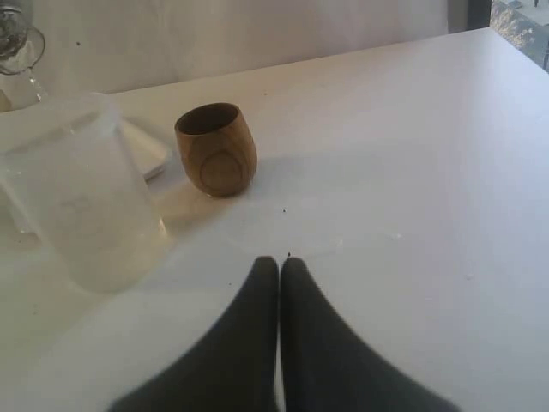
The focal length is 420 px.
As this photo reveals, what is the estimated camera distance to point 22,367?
0.34 m

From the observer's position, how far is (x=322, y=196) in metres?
0.43

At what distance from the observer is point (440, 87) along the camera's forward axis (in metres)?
0.58

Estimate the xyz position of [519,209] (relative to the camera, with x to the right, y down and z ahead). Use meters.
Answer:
(0.209, 0.020, 0.363)

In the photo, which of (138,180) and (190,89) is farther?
(190,89)

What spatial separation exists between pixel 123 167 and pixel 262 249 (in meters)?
0.14

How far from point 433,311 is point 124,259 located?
26.0 centimetres

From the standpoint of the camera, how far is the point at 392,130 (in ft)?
1.69

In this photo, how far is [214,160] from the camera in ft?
1.41

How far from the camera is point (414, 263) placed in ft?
1.11

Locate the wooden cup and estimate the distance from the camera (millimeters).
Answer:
[216, 150], 424 millimeters

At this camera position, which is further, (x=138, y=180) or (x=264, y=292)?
(x=138, y=180)

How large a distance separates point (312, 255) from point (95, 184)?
0.19 meters

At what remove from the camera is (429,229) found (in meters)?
0.37

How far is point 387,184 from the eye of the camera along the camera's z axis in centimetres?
42.9

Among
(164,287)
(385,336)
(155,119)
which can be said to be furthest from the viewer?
(155,119)

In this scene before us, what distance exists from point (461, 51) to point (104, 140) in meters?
0.56

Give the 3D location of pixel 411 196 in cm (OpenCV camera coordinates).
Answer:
(13.2, 1.0, 40.6)
